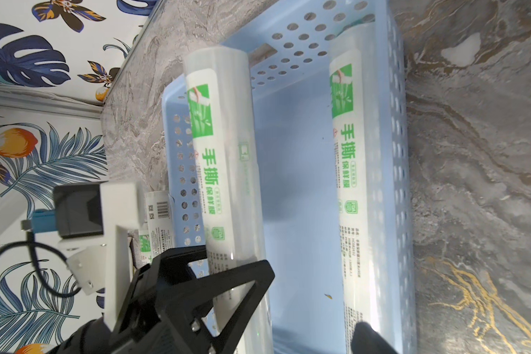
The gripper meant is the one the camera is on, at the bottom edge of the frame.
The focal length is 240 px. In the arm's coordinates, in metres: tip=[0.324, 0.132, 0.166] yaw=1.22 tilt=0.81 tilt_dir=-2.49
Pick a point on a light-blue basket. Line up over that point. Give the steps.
Light-blue basket: pixel (297, 26)
Where the gripper would land: (364, 268)
Gap right in the picture ≈ -0.047 m
Gap up in the picture ≈ 0.168 m
Picture right, in the arm's axes = (cos(yaw), sin(yaw)) = (cos(1.22), sin(1.22)) = (0.344, 0.939)
Picture up, in the arm's axes = (-sin(yaw), cos(yaw)) = (-0.939, 0.344)
Move = gap right · picture right + gap up · picture up = -0.047 · (0.344, 0.939) + 0.168 · (-0.939, 0.344) = (-0.174, 0.014) m
Goal = tip + move = (0.324, 0.132) + (-0.174, 0.014) = (0.150, 0.146) m
Length of the move = √((-0.174)² + 0.014²) = 0.175 m
Already lined up (within 0.02 m)? 0.175 ≥ 0.02, so no
